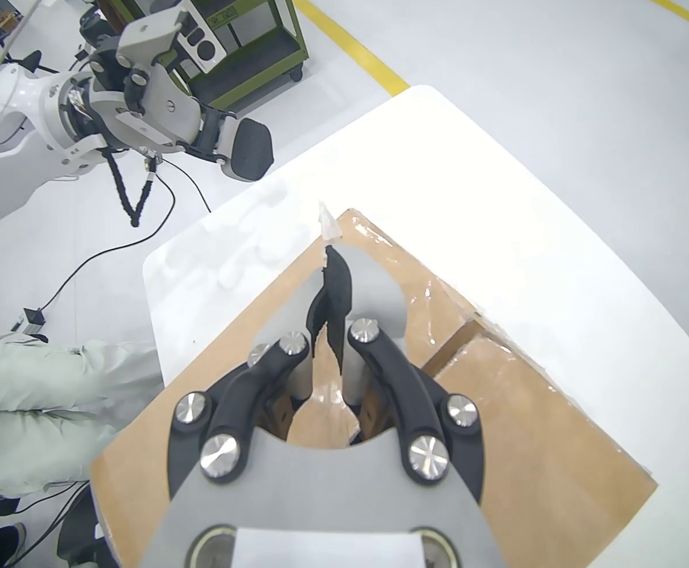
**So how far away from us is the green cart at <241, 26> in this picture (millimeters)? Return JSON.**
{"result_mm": 1243}

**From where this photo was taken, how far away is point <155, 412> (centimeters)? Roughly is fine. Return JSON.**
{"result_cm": 21}

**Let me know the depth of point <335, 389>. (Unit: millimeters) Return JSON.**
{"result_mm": 180}

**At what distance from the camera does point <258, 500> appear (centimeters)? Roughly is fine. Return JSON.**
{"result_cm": 5}

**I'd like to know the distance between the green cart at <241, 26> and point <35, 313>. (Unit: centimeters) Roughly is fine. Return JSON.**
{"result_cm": 178}

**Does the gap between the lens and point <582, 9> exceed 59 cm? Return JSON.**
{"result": true}

